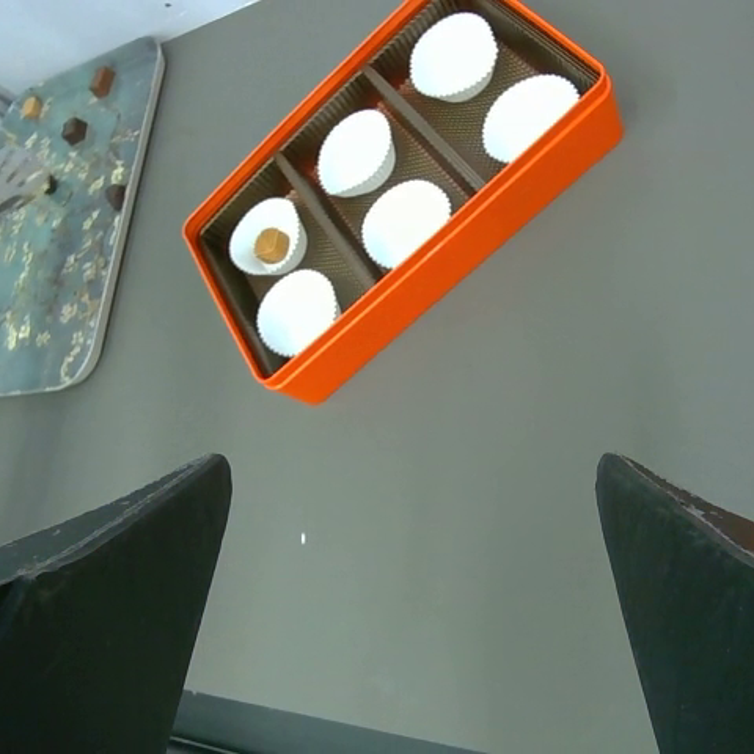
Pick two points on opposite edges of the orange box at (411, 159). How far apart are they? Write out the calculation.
Actual size ~ 32.4 cm
Edges: (226, 322), (557, 32)
Size in the image = sqrt((557 - 226)**2 + (322 - 32)**2) = 440 px
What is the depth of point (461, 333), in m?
0.452
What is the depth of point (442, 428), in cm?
43.7
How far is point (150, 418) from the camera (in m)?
0.572
